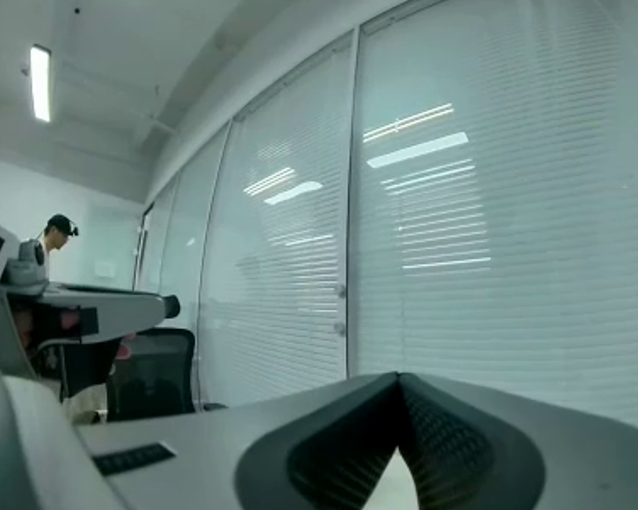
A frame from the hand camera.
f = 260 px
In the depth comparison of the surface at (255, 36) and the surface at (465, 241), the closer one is the surface at (465, 241).
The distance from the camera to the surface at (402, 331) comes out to 606 mm.
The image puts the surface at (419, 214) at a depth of 619 mm.
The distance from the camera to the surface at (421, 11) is 741 mm.
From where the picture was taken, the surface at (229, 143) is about 1705 mm away.
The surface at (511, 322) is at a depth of 422 mm.
